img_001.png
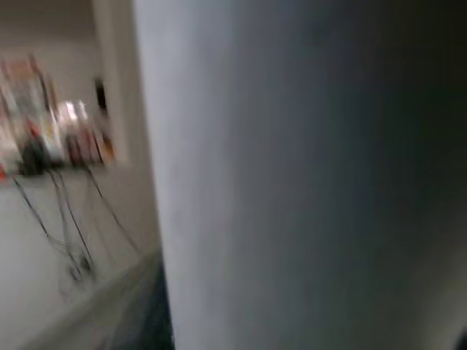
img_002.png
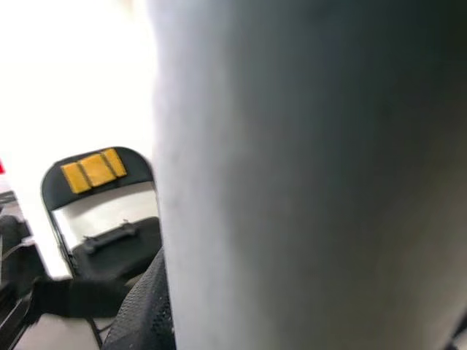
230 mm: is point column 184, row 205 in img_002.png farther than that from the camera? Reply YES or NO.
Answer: NO
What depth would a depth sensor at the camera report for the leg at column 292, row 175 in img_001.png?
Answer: 62 mm from the camera.
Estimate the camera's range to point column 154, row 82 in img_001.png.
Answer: Close to 51 mm.
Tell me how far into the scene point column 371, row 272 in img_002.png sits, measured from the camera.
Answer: I'd say 76 mm.
